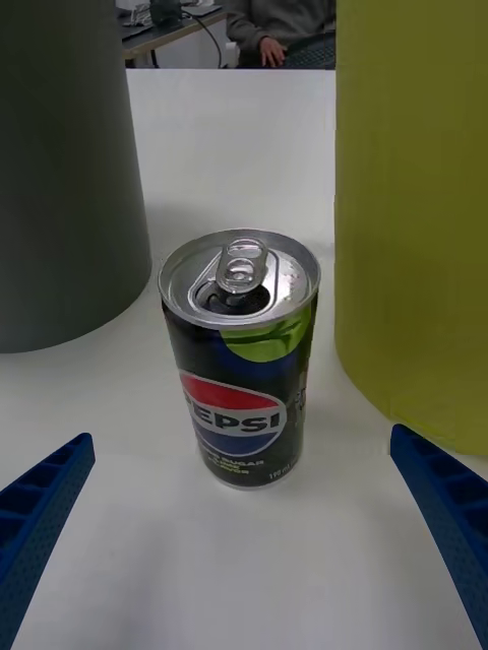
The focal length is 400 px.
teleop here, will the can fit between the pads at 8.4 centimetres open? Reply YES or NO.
YES
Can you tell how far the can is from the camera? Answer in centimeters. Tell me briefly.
Looks like 11.9 centimetres.
